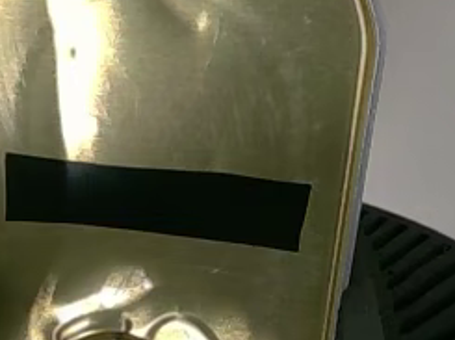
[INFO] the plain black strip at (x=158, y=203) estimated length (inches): 1.6
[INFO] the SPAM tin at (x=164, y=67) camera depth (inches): 3.7
